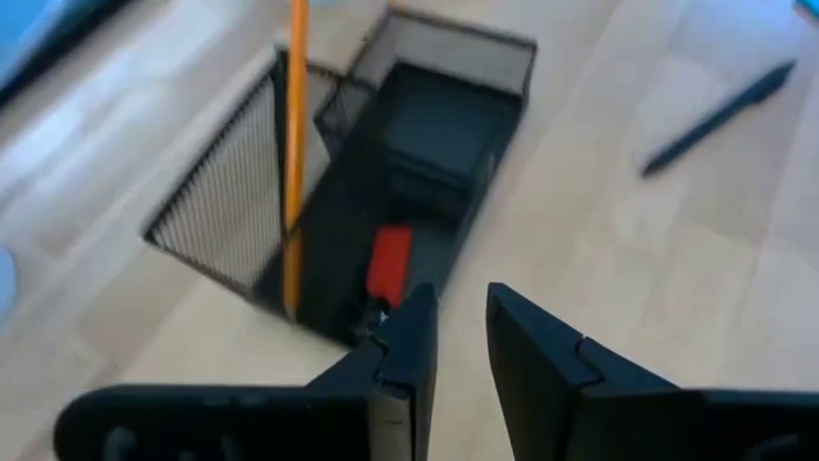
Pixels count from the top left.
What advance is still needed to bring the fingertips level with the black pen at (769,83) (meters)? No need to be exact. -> Measured along the approach axis, the fingertips are short of the black pen at (769,83) by 0.20 meters.
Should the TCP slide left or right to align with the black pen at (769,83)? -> Relative to the end effector, the black pen at (769,83) falls on the right.
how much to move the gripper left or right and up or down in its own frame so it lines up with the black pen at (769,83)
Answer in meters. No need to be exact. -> The in-plane displacement from the gripper axis to the black pen at (769,83) amounts to 0.23 meters to the right and 0.06 meters up.
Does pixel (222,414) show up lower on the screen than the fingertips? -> Yes.
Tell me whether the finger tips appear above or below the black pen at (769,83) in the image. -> In the image, the finger tips are below the black pen at (769,83).
